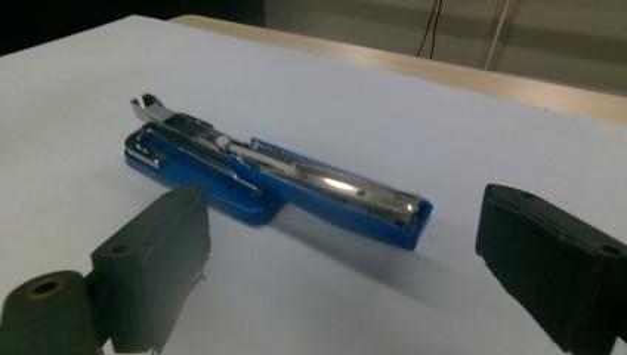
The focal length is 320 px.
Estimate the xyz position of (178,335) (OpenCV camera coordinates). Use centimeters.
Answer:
(-6.0, 7.1, 14.4)

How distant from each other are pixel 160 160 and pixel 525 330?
22.2 cm

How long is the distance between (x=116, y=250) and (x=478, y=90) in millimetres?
365

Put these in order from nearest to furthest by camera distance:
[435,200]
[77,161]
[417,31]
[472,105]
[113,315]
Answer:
1. [113,315]
2. [435,200]
3. [77,161]
4. [472,105]
5. [417,31]

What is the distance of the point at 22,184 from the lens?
224mm

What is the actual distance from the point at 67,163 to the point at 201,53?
0.689 feet

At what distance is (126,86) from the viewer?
331 millimetres

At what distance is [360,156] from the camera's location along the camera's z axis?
0.762 feet

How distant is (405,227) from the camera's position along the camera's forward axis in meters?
0.141

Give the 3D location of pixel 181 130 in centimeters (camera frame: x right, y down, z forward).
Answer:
(-8.7, -3.1, 21.2)

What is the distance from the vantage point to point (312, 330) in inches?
5.62

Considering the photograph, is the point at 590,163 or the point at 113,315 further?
the point at 590,163

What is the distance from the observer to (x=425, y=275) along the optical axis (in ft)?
0.526

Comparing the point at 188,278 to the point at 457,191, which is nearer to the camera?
the point at 188,278

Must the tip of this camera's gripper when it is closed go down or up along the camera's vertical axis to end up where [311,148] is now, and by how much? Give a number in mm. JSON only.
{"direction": "up", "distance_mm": 30}

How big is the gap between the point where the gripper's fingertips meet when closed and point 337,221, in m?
0.050

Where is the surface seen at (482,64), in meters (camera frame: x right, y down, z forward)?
(0.680, -0.454, 1.271)

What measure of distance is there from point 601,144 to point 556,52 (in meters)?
1.196

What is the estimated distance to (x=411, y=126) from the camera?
0.257 metres

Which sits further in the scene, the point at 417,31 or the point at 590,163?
the point at 417,31

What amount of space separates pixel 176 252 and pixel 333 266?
4.13 inches

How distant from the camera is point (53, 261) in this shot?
0.175 m

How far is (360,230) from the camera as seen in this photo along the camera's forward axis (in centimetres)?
15.4

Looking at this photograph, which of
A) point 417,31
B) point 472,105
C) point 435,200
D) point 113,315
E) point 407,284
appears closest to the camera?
point 113,315

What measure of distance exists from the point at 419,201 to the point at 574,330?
0.079m

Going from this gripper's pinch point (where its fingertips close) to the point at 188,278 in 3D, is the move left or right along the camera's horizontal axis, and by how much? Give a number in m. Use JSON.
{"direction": "left", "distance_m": 0.040}

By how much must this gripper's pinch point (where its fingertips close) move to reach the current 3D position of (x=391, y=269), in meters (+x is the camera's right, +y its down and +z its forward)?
(0.031, 0.039, 0.051)
